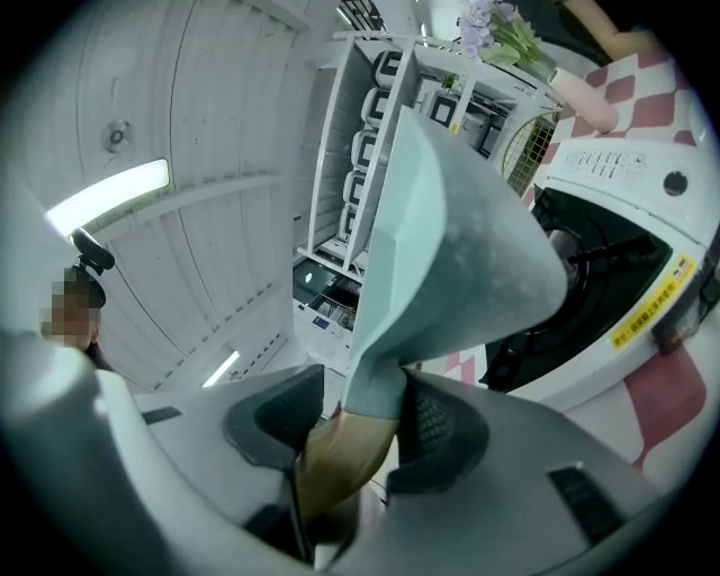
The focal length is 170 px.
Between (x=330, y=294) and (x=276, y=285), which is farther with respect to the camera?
(x=330, y=294)

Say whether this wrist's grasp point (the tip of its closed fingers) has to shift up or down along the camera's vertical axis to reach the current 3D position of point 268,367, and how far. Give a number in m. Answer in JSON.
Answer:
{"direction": "down", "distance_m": 1.944}

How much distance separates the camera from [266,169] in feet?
5.41

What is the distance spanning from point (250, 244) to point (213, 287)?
0.74 meters

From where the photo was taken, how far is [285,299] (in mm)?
3394

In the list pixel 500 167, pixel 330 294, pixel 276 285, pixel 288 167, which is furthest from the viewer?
pixel 330 294

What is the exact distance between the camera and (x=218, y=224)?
1.48 meters

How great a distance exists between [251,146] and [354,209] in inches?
54.23

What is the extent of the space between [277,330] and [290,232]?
2538 millimetres

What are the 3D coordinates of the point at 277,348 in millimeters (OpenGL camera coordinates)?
(-2106, -1577, -3998)

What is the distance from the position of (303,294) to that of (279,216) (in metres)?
3.63

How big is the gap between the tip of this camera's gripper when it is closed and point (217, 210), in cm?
212.6

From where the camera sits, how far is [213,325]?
1.95 m

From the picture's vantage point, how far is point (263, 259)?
2434 mm

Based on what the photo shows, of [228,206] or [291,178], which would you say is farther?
[291,178]

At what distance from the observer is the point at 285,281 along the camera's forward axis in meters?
3.04

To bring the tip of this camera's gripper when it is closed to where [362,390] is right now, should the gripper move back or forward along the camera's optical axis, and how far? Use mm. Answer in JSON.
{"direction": "back", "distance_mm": 37}

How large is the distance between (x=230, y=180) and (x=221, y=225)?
0.51 meters

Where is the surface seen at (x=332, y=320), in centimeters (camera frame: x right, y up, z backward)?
(-80.2, -99.3, -500.8)

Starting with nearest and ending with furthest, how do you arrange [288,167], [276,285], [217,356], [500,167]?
[500,167] → [288,167] → [217,356] → [276,285]

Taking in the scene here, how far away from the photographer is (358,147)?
1073 mm

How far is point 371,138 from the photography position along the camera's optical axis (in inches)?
38.91

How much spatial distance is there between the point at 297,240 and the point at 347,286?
2.26m

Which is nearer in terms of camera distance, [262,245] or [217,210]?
[217,210]

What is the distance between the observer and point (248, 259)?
2128mm

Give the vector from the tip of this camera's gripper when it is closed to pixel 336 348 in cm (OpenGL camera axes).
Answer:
(-58.5, -158.0, -425.9)

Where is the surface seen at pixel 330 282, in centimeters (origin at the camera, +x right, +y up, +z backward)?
(-102.9, 14.5, -597.6)
